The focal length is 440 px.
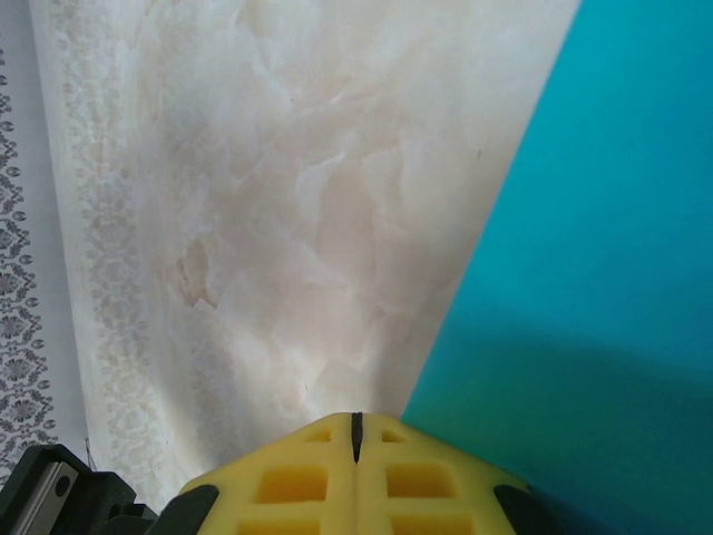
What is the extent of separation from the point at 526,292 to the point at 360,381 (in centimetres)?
4.9

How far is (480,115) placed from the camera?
0.224 ft

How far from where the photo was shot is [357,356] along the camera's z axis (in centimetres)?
10.1

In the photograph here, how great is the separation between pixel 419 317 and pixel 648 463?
1.63 inches

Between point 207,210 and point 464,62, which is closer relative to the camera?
point 464,62

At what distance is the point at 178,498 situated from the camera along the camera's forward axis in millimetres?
61

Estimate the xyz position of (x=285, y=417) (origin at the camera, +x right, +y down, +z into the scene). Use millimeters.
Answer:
(-22, 44, 133)

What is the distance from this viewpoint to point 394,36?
8.0 centimetres

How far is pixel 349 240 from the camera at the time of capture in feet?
0.32

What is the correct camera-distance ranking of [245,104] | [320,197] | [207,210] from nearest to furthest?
1. [320,197]
2. [245,104]
3. [207,210]

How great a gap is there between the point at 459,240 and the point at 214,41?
11.5 cm

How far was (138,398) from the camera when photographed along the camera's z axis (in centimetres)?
30.5

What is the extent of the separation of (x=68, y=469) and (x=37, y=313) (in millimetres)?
574

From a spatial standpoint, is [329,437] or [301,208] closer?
[329,437]

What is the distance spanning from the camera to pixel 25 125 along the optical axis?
586mm

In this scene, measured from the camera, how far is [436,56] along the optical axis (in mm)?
73

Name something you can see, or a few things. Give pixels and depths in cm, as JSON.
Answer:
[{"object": "paper", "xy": [602, 280], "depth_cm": 5.6}]

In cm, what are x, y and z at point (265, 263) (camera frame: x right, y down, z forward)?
(-2.7, -0.3, 13.1)
